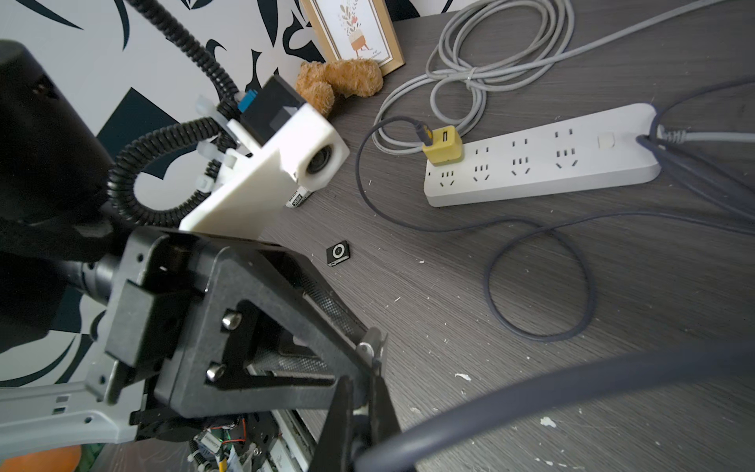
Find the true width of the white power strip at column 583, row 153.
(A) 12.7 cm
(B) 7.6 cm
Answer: B
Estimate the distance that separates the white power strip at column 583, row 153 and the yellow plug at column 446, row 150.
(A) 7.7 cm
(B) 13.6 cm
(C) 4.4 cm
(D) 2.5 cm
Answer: B
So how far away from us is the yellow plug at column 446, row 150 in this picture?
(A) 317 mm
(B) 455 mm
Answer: A
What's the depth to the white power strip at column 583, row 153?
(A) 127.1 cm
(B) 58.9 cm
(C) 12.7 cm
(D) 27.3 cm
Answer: D
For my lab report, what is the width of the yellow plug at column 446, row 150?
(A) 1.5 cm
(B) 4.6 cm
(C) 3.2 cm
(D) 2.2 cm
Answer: B
